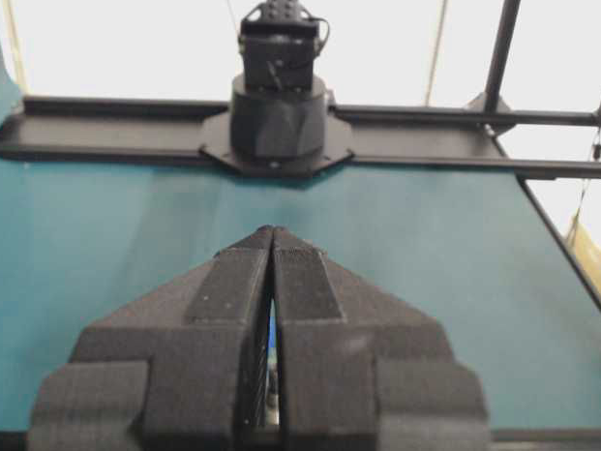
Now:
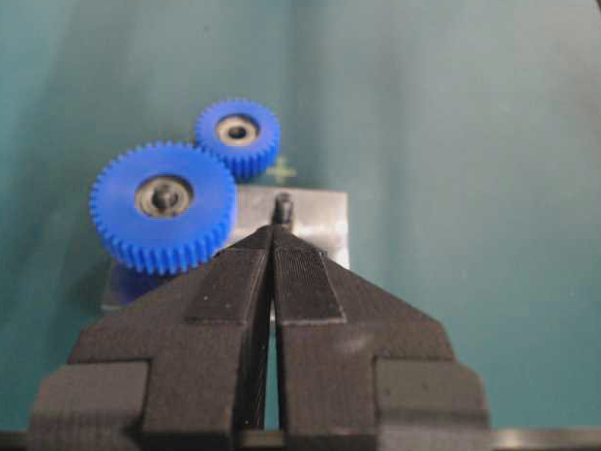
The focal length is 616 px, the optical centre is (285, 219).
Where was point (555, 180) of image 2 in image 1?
[533, 358]
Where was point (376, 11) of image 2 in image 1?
[359, 232]
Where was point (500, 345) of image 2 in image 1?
out of view
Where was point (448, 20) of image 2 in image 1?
[421, 236]
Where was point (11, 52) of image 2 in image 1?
[48, 280]
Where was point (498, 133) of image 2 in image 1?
[476, 322]
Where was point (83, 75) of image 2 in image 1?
[110, 294]
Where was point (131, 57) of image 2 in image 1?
[151, 279]
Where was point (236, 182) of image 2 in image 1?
hidden
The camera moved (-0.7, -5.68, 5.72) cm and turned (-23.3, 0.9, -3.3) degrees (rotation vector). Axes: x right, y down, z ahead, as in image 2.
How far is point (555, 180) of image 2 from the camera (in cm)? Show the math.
In image 1: (533, 358)
Lens distortion: small
With the camera's turn undone = (533, 358) rotated by (23.3, -0.9, 3.3) degrees = (518, 118)
Shift in y = 118 - 180 = -62 px
Pixels from centre = 118 - 219 = -101 px
Depth = (focal length * move down - pixels from centre * move ahead) / shift = (616 * (-5.68) - (-101) * 5.72) / (-62) = (-3498.88 - (-577.72)) / (-62) = -2921.16 / (-62) = 47.1 cm
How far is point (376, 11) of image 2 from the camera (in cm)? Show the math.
In image 1: (359, 232)
Lens distortion: small
With the camera's turn undone = (359, 232) rotated by (23.3, -0.9, 3.3) degrees = (361, -26)
Shift in y = -26 - 11 = -37 px
Pixels from centre = -26 - 219 = -245 px
Depth = (focal length * move down - pixels from centre * move ahead) / shift = (616 * (-5.68) - (-245) * 5.72) / (-37) = (-3498.88 - (-1401.4)) / (-37) = -2097.48 / (-37) = 56.7 cm
